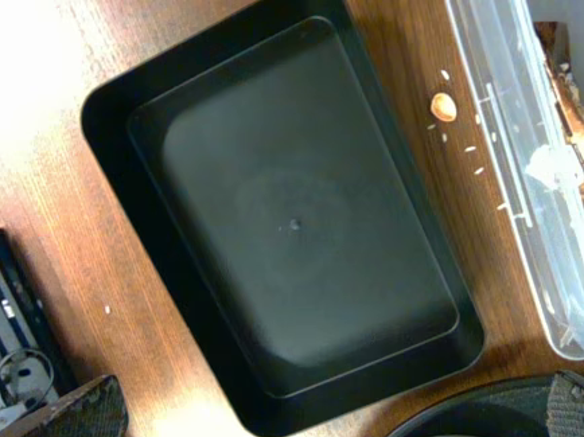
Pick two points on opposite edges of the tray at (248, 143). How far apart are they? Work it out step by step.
Real size: about 27.4 cm
Edge pixels: (198, 35), (367, 402)
Size in pixels = sqrt((367 - 198)^2 + (402 - 35)^2) = 404 px
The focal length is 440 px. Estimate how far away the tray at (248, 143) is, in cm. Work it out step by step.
Depth = focal length * real size / size in pixels = 440 * 27.4 / 404 = 29.8 cm
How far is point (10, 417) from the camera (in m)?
0.34
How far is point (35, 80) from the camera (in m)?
0.32
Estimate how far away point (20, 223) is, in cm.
33.9
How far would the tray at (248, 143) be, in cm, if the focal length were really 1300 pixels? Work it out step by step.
Depth = focal length * real size / size in pixels = 1300 * 27.4 / 404 = 88.2 cm
